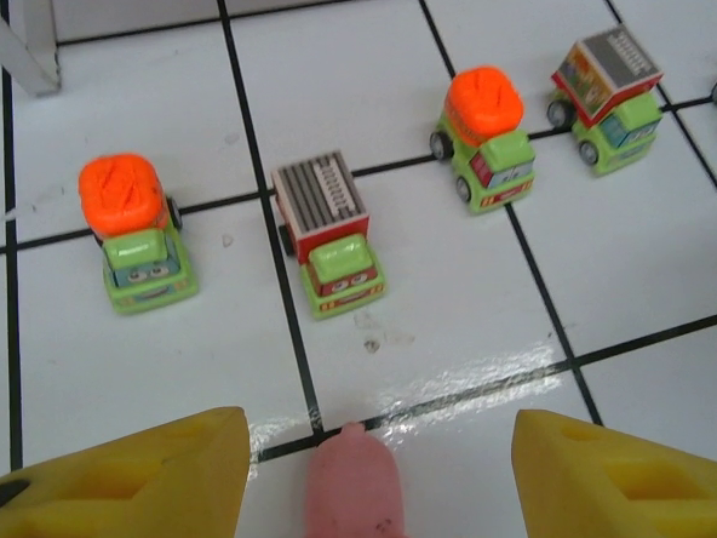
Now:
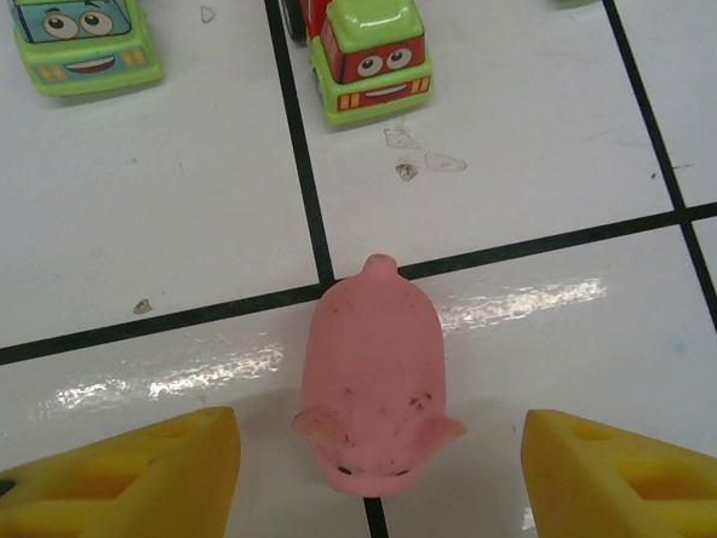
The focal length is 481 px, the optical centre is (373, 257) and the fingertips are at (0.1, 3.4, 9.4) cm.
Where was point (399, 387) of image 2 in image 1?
[369, 516]
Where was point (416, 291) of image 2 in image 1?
[378, 445]
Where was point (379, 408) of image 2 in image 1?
[355, 533]
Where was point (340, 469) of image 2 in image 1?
out of view
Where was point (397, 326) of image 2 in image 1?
[365, 473]
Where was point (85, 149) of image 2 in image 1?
[145, 346]
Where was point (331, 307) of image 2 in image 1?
[321, 462]
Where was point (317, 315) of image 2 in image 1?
[312, 467]
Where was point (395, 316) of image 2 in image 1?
[363, 467]
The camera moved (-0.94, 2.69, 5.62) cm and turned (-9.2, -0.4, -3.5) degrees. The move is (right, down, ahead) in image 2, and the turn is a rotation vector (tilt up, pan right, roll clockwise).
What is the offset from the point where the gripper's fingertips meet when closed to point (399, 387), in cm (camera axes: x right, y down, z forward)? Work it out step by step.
Match in image 1: (369, 516)
Lens distortion: small
Without the rotation = (369, 516) rotated by (9.2, 0.4, 3.5) degrees = (360, 423)
Disparity in x = 360 - 399 = -39 px
Pixels from centre = 360 - 373 = -13 px
Depth = (focal length * move right - pixels from centre * move ahead) / disparity = (481 * (-0.94) - (-13) * 5.62) / (-39) = (-452.14 - (-73.06)) / (-39) = -379.08 / (-39) = 9.7 cm
Right of the camera = (x - centre x) * depth / focal length = (399 - 373) * 9.7 / 481 = 0.5 cm
Down from the camera = (y - centre y) * depth / focal length = (387 - 257) * 9.7 / 481 = 2.6 cm
Offset = (right, down, depth) - fingertips = (0.5, 2.6, 9.7) - (0.1, 3.4, 9.4) = (0.4, -0.8, 0.3) cm
Between the fingers? maybe
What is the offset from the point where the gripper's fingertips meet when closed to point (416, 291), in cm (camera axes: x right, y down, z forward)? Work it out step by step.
Match in image 1: (378, 445)
Lens distortion: small
Without the rotation = (378, 445) rotated by (9.2, 0.4, 3.5) degrees = (372, 361)
Disparity in y = 361 - 291 = 70 px
Pixels from centre = 361 - 257 = 104 px
Depth = (focal length * move down - pixels from centre * move ahead) / disparity = (481 * 2.69 - 104 * 5.62) / 70 = (1293.89 - 584.48) / 70 = 709.41 / 70 = 10.1 cm
Right of the camera = (x - centre x) * depth / focal length = (416 - 373) * 10.1 / 481 = 0.9 cm
Down from the camera = (y - centre y) * depth / focal length = (291 - 257) * 10.1 / 481 = 0.7 cm
Offset = (right, down, depth) - fingertips = (0.9, 0.7, 10.1) - (0.1, 3.4, 9.4) = (0.8, -2.7, 0.7) cm
Between the fingers? no
